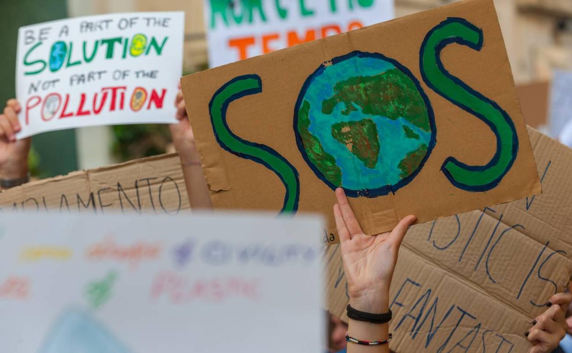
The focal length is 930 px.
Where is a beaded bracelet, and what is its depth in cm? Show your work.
Position in the image: (367, 342)
Endpoints: (345, 339), (391, 339)
Apparent size = 391 - 345 = 46 px
Physical size ≈ 6.3 cm
Distance = focal length * physical size / apparent size = 930 * 6.3 / 46 = 127.4 cm
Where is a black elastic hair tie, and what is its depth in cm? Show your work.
Position in the image: (368, 316)
Endpoints: (348, 313), (391, 319)
Apparent size = sqrt((391 - 348)^2 + (319 - 313)^2) = 43 px
Physical size ≈ 6.0 cm
Distance = focal length * physical size / apparent size = 930 * 6.0 / 43 = 129.8 cm
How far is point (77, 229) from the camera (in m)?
1.065
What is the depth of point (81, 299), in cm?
105.2
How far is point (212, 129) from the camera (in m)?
1.406
